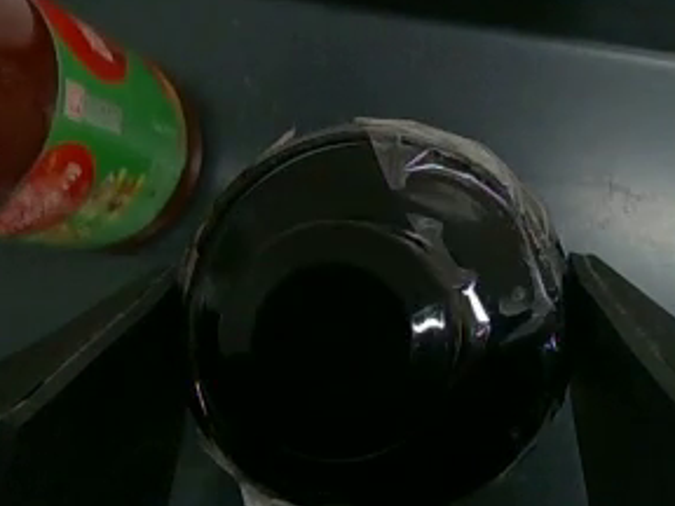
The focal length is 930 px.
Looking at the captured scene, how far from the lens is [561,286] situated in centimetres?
14.2

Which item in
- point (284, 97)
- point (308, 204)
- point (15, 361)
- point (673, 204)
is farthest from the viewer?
point (284, 97)

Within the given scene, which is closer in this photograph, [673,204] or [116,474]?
[116,474]

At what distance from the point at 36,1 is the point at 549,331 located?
11.5 cm

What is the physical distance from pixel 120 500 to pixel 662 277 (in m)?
0.156

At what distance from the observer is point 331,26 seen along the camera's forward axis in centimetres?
24.7

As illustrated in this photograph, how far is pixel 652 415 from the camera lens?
0.095 meters

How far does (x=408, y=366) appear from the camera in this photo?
12.6 centimetres

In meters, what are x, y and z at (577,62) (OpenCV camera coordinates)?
(0.063, -0.050, 0.233)

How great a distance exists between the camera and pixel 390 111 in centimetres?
24.3

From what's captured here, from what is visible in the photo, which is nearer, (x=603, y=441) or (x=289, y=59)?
(x=603, y=441)

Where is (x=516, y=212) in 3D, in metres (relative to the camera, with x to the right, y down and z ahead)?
(0.028, -0.006, 0.141)

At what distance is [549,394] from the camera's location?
0.139 meters

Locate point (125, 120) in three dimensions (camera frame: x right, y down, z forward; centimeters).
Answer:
(-4.5, -2.9, 20.1)

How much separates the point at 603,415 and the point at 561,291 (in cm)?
2.7

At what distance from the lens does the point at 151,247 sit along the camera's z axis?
0.837 feet

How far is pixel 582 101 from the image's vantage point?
233 millimetres

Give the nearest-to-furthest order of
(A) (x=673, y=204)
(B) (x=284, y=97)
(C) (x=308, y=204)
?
1. (C) (x=308, y=204)
2. (A) (x=673, y=204)
3. (B) (x=284, y=97)

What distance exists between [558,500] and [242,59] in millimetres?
141

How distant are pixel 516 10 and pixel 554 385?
0.122m

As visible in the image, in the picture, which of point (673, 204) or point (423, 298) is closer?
point (423, 298)

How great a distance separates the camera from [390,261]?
12.5 cm

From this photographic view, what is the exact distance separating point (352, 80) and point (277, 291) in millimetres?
129
